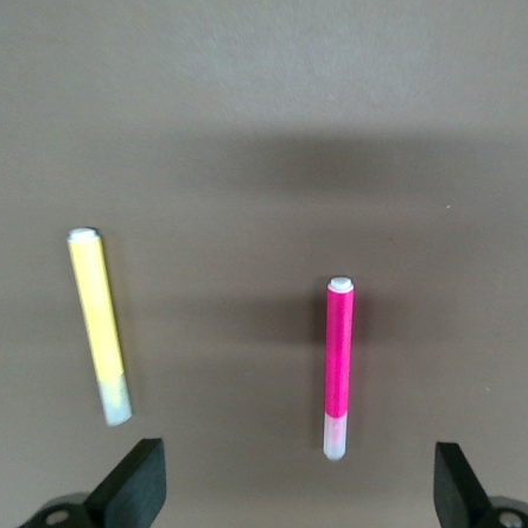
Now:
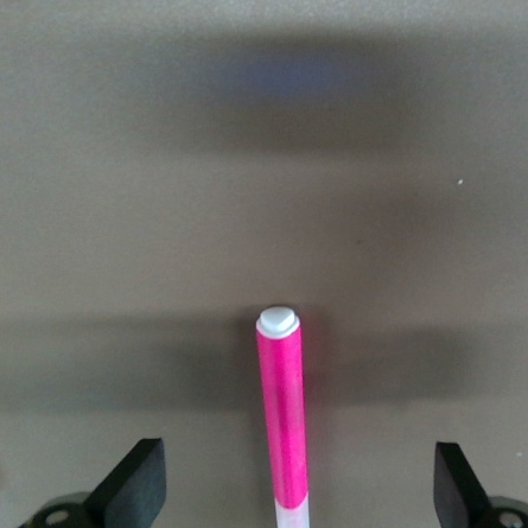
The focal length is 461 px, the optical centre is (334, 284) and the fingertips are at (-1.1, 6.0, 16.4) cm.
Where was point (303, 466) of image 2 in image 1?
[347, 388]
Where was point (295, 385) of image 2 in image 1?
[348, 326]
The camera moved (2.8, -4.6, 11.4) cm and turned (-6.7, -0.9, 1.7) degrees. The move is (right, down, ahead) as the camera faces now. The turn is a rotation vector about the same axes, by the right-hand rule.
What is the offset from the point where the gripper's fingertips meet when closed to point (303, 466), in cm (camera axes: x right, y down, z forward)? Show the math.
Match in image 1: (347, 388)
Lens distortion: small
Without the rotation = (347, 388) rotated by (6.7, 0.9, -1.7) degrees = (356, 332)
Shift in y = 332 - 466 = -134 px
Pixels from centre = 332 - 284 = 48 px
Depth = (focal length · move down - pixels from centre · move ahead) / shift = (461 · (-4.6) - 48 · 11.4) / (-134) = (-2120.6 - 547.2) / (-134) = -2667.8 / (-134) = 19.9 cm
Right of the camera = (x - centre x) · depth / focal length = (303 - 334) · 19.9 / 461 = -1.3 cm
Down from the camera = (y - centre y) · depth / focal length = (466 - 284) · 19.9 / 461 = 7.9 cm
Offset = (right, down, depth) - fingertips = (-1.3, 7.9, 19.9) - (-1.1, 6.0, 16.4) = (-0.2, 1.9, 3.5) cm
Between the fingers? no
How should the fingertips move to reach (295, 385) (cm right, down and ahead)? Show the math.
Match in image 1: (348, 326)
Lens distortion: small
Without the rotation = (348, 326) rotated by (6.7, 0.9, -1.7) degrees = (356, 271)
Shift in y = 271 - 385 = -114 px
Pixels from centre = 271 - 284 = -13 px
Depth = (focal length · move down - pixels from centre · move ahead) / shift = (461 · (-4.6) - (-13) · 11.4) / (-114) = (-2120.6 - (-148.2)) / (-114) = -1972.4 / (-114) = 17.3 cm
Right of the camera = (x - centre x) · depth / focal length = (295 - 334) · 17.3 / 461 = -1.5 cm
Down from the camera = (y - centre y) · depth / focal length = (385 - 284) · 17.3 / 461 = 3.8 cm
Offset = (right, down, depth) - fingertips = (-1.5, 3.8, 17.3) - (-1.1, 6.0, 16.4) = (-0.4, -2.2, 0.9) cm
Between the fingers? no
